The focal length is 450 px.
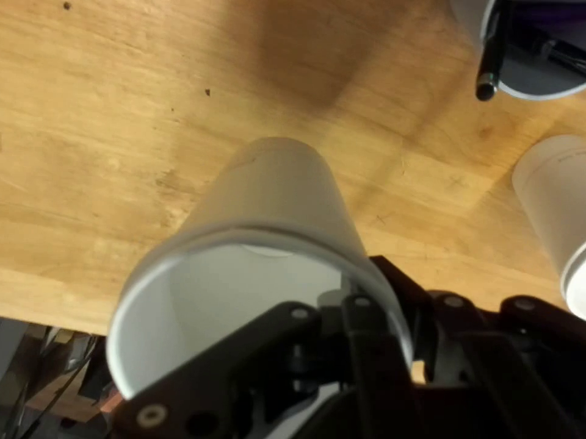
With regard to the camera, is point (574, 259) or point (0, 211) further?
point (0, 211)

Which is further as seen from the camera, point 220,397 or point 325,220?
point 325,220

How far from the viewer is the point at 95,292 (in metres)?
0.416

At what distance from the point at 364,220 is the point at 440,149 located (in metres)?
0.083

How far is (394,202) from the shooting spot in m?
0.364

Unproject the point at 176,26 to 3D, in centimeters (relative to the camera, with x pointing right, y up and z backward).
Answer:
(-7.0, 11.7, -27.0)

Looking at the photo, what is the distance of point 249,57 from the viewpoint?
0.285 m

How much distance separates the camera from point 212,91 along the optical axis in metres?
0.298

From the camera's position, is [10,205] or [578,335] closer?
[578,335]

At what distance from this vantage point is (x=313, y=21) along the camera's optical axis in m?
0.272

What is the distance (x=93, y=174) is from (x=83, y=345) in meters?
1.617

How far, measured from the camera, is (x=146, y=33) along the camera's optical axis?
10.69 inches

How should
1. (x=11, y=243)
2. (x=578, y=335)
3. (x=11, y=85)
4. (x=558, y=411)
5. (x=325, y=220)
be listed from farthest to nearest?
(x=11, y=243)
(x=11, y=85)
(x=325, y=220)
(x=578, y=335)
(x=558, y=411)

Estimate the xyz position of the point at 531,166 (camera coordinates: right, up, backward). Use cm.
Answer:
(17.4, 3.9, -32.8)

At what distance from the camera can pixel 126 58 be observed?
0.919 ft

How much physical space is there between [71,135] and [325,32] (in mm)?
188

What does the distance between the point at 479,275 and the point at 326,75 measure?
251 millimetres

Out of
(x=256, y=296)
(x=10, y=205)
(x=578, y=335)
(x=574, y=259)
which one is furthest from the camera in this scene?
(x=10, y=205)

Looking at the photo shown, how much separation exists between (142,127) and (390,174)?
186 millimetres

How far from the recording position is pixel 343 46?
28.3 cm

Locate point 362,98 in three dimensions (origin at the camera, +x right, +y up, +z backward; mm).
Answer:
(47, 83, -305)

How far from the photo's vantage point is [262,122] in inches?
12.34

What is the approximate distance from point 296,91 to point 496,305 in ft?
1.008
